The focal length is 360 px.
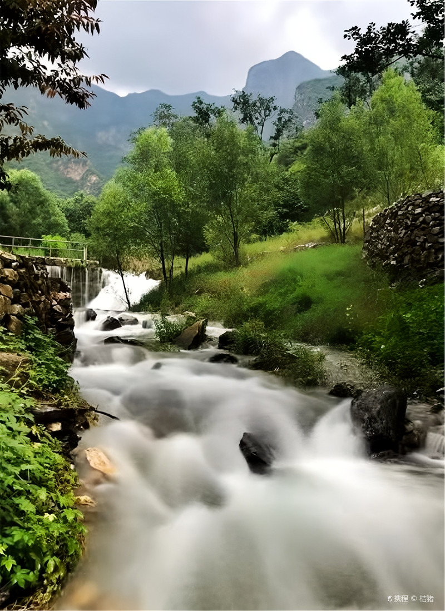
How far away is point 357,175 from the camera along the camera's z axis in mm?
6941

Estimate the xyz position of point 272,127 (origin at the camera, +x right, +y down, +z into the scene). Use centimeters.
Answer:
(147, -525, 1069)

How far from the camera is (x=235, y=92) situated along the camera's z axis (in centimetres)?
933

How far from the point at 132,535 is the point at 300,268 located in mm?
6096

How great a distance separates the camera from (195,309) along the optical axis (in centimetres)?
898

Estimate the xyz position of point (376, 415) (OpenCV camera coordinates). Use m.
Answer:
(1.44, 1.02, 3.38)

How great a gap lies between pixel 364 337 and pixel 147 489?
383 centimetres

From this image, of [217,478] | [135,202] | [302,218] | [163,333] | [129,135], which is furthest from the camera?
[129,135]

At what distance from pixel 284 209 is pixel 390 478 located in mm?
7841

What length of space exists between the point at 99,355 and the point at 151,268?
7411mm

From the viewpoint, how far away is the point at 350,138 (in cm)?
711

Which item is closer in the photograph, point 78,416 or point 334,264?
point 78,416

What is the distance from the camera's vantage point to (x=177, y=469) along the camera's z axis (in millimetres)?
2988

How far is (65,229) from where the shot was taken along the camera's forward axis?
13070 mm

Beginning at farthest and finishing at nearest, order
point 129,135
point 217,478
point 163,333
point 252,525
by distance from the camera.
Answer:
point 129,135 → point 163,333 → point 217,478 → point 252,525

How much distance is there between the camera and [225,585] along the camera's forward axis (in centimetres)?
194

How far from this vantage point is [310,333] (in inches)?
244

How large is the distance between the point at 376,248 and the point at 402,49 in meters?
2.88

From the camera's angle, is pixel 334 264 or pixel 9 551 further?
pixel 334 264

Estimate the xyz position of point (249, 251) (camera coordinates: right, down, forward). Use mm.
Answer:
(726, -1468, 9758)

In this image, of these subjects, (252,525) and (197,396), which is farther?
(197,396)

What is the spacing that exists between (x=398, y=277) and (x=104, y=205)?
9.00 metres

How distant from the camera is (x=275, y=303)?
273 inches
